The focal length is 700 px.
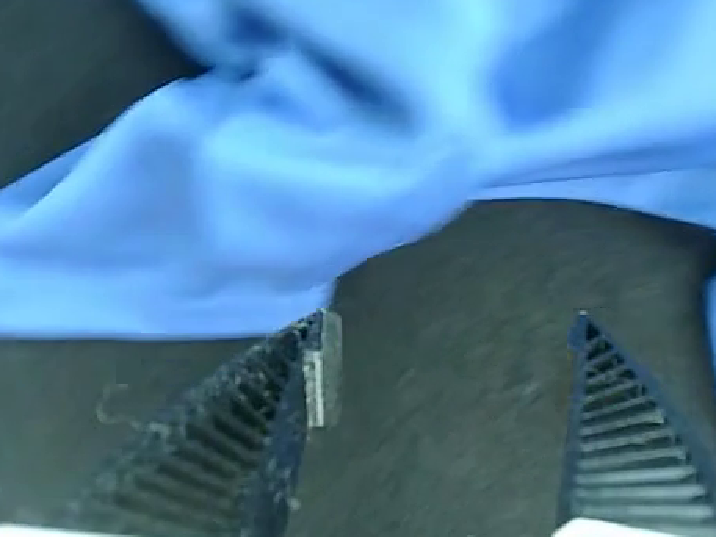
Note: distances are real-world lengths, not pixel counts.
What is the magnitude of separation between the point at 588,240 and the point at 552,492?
91 millimetres

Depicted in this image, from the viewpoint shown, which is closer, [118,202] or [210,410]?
[210,410]

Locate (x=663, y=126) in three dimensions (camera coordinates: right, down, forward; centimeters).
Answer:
(7.6, -3.6, 17.3)

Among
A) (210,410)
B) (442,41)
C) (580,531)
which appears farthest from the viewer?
(442,41)

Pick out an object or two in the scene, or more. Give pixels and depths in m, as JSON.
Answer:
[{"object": "blue shirt", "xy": [492, 46], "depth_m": 0.182}]

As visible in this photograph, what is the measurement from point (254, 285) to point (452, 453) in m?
0.087

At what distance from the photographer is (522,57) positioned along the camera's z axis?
18.3 cm

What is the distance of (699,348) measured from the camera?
216 millimetres

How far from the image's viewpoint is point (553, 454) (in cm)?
23.4

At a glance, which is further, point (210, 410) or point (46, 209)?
point (46, 209)

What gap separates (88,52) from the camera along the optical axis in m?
0.194

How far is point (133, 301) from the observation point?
0.219 meters

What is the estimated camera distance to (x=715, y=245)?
0.203 m

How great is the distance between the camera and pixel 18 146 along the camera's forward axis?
20.5cm

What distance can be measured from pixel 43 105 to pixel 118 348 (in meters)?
0.077

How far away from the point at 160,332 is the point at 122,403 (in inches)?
1.20

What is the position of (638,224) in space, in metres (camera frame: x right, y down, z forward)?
(0.081, -0.013, 0.202)

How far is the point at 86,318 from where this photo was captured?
0.221 m
